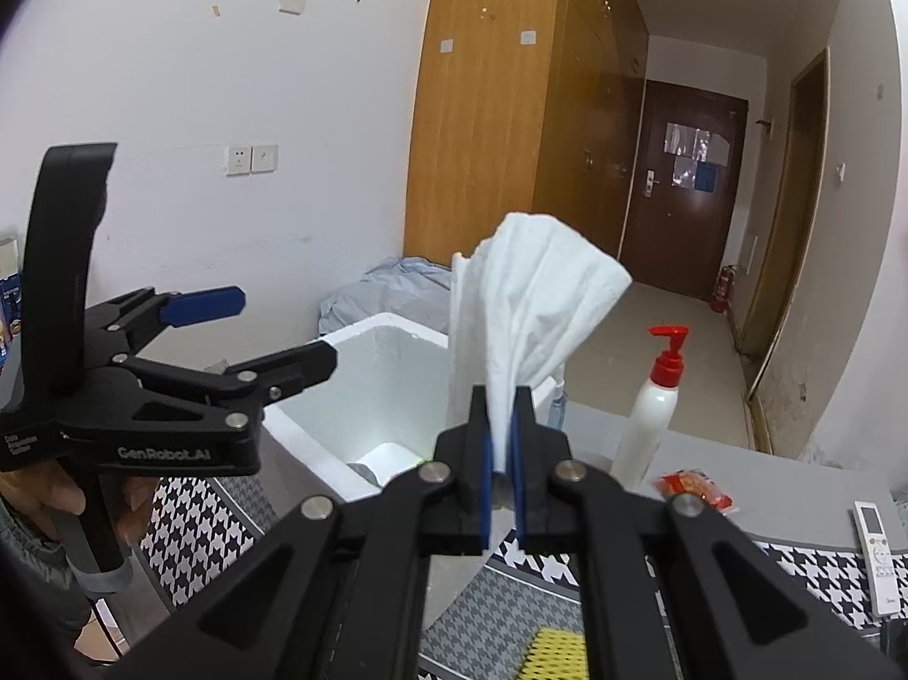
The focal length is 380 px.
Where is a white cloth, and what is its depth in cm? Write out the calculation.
Position in the image: (531, 298)
Endpoints: (450, 293), (558, 366)
Span in the image = √((558 − 450)² + (366 − 293)²) = 130 px
True span ≈ 4.5 cm
Depth = focal length × true span ÷ span in the image = 380 × 4.5 ÷ 130 = 13.2 cm
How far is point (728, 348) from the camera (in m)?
2.484
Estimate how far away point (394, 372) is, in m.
0.343
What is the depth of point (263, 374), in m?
0.121
